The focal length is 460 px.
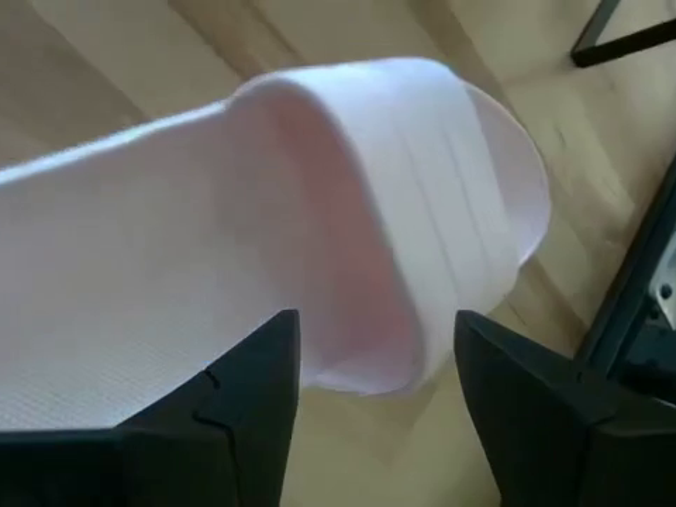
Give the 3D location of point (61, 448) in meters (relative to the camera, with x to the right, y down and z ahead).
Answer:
(-0.020, 0.014, 0.034)

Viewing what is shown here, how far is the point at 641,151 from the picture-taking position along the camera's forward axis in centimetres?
29.0

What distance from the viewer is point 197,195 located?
150 mm

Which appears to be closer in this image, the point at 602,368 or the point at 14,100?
the point at 14,100

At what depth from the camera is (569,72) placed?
24.8 cm

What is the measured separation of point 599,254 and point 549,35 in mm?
129

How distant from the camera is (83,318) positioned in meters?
0.14

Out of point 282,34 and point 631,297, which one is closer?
point 282,34

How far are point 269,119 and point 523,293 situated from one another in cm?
16.4

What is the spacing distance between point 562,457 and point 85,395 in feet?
0.42

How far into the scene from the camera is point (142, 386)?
14.3cm

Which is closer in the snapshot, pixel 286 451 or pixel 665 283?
pixel 286 451

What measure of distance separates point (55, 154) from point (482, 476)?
23.4cm

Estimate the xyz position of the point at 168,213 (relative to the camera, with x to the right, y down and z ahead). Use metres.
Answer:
(-0.054, -0.013, 0.146)

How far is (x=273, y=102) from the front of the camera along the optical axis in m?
0.14

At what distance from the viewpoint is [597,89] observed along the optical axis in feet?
0.86

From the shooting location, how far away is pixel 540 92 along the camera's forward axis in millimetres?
237
